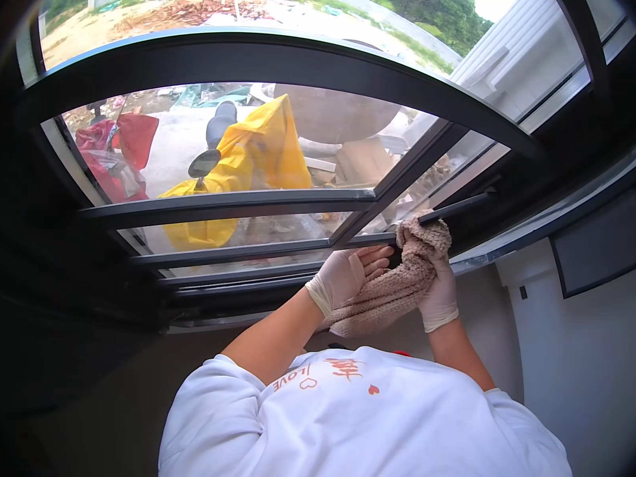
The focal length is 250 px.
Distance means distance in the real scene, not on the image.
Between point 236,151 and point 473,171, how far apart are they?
916 mm

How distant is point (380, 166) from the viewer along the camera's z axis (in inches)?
73.66

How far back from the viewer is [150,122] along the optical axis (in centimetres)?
96.7

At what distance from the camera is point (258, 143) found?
38.16 inches

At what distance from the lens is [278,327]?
32.2 centimetres

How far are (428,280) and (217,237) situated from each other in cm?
73.2

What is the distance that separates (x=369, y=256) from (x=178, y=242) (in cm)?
65.2

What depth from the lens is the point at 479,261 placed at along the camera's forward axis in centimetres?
170.1

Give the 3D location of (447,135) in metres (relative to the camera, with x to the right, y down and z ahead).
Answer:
(0.092, -0.074, 0.145)

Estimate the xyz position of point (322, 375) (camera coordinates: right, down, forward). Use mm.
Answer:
(3, 132, 209)

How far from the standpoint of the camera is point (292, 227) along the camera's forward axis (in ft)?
4.112

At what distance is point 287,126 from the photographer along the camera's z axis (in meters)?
0.988

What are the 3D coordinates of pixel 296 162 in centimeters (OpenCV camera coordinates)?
(-11.4, -39.9, 124.7)

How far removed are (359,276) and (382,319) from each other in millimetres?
86

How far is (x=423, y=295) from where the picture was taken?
33.4 cm

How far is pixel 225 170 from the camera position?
2.920 feet

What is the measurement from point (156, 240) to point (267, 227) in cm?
116.1
